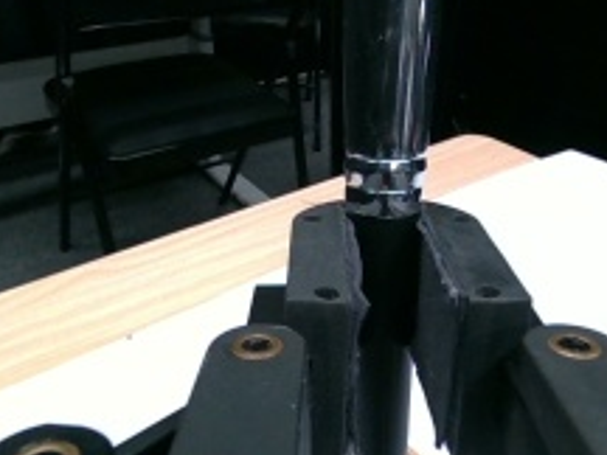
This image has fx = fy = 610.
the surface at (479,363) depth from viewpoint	8 centimeters
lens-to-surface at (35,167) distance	183 centimeters
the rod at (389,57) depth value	9 centimeters
